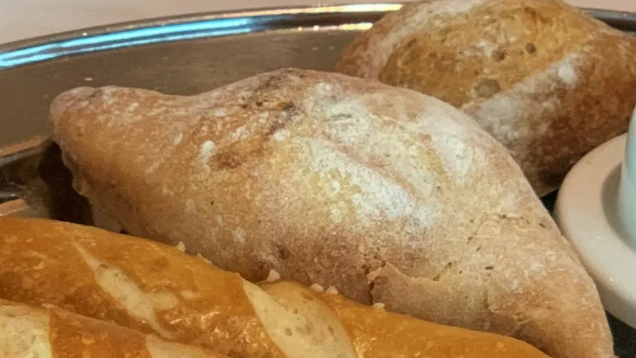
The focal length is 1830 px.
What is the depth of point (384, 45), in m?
0.416
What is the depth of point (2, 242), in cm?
36.0
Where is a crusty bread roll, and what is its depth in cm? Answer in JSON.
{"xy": [245, 319], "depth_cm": 34.7}
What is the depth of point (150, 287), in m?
0.353
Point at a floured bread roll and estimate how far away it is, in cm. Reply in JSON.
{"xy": [343, 202], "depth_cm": 36.7}
